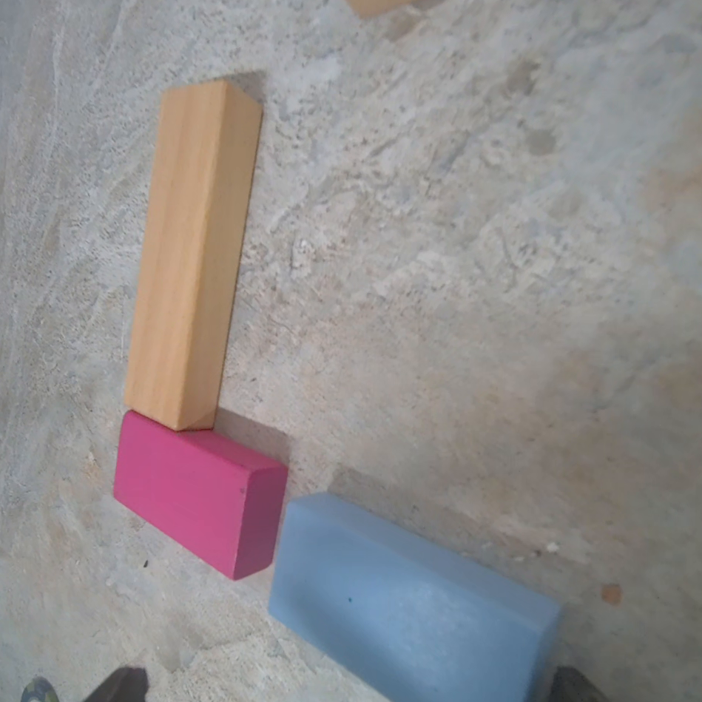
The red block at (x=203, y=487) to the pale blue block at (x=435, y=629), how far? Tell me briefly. Best guess: 0.072 m.
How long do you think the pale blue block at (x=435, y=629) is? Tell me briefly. Probably 0.059 m.
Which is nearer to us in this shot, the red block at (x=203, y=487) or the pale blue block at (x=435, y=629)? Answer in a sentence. It looks like the pale blue block is nearer.
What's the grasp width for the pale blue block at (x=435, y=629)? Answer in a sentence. That'd be about 0.030 m.
